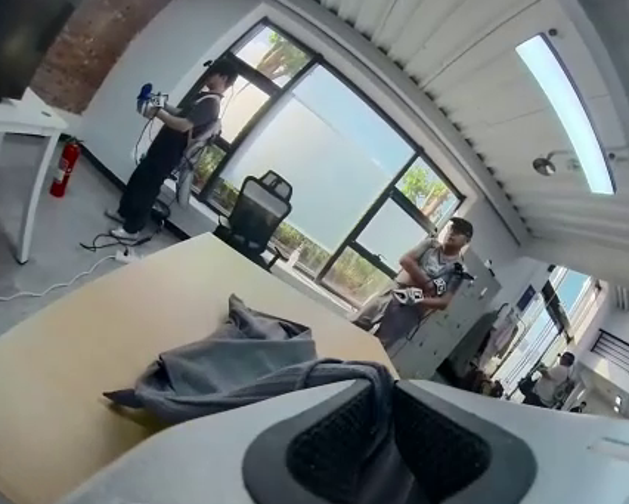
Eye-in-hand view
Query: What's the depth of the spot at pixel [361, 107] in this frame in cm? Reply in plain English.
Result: From the lens, the spot at pixel [361, 107] is about 241 cm away.
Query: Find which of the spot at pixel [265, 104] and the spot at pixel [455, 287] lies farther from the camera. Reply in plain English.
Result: Between the spot at pixel [265, 104] and the spot at pixel [455, 287], the more distant from the lens is the spot at pixel [265, 104].
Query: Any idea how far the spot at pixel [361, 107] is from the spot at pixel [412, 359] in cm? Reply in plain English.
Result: The real-world distance between the spot at pixel [361, 107] and the spot at pixel [412, 359] is approximately 307 cm.
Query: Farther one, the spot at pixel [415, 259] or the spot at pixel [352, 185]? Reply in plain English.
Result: Of the spot at pixel [415, 259] and the spot at pixel [352, 185], the more distant from the viewpoint is the spot at pixel [352, 185].
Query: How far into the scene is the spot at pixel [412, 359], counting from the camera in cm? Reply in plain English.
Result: The spot at pixel [412, 359] lies at roughly 220 cm from the camera.
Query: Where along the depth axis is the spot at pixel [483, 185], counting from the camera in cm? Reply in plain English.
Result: The range from the camera to the spot at pixel [483, 185] is 216 cm.
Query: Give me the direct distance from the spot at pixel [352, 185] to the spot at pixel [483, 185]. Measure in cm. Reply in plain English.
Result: The spot at pixel [352, 185] and the spot at pixel [483, 185] sit about 163 cm from each other.
